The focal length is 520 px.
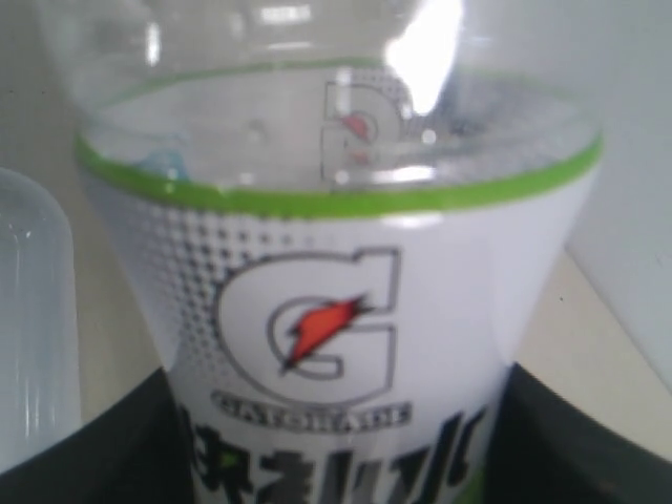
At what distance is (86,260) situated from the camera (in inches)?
7.90

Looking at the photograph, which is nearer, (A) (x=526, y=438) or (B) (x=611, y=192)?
(A) (x=526, y=438)

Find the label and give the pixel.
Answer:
(336, 316)

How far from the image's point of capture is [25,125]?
0.738 ft

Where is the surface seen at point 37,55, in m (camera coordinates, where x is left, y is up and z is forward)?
(0.141, 0.084, 0.249)

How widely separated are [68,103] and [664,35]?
10.63 inches

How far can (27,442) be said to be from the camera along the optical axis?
15.9 centimetres

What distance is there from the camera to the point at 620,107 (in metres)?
0.257

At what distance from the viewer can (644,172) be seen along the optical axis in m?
0.257

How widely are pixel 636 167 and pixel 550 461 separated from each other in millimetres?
232

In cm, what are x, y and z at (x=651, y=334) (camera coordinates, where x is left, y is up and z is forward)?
(-16.6, -5.4, 27.3)

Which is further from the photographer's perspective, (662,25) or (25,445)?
(662,25)

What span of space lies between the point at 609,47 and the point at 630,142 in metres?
0.047

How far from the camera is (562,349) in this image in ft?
0.898

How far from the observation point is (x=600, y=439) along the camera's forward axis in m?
0.070

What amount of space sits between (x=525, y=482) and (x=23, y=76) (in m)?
0.259

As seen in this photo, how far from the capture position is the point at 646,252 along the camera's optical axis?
0.870ft

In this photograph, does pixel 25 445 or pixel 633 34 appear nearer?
pixel 25 445
